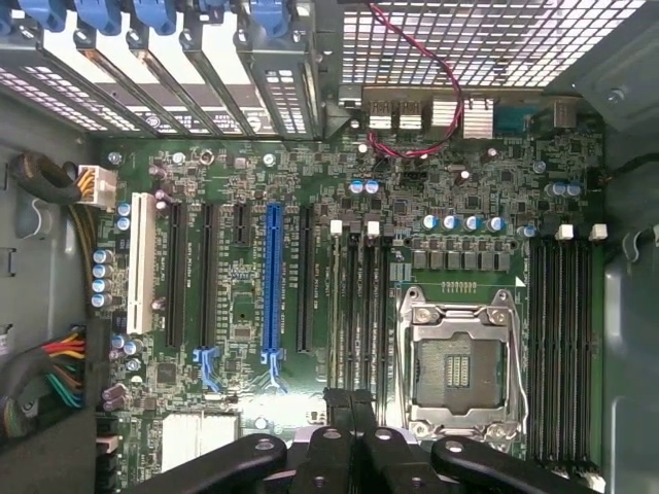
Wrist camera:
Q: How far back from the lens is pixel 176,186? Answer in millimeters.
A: I'd estimate 259 millimeters.
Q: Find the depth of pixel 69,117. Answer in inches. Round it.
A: I'd say 9 inches.
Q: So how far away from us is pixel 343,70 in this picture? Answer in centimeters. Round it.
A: The camera is 21 centimeters from pixel 343,70.
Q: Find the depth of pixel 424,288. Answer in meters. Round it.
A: About 0.25 meters.
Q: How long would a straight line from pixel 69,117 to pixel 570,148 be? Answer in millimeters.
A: ~302 millimeters
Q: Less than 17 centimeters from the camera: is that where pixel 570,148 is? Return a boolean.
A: false
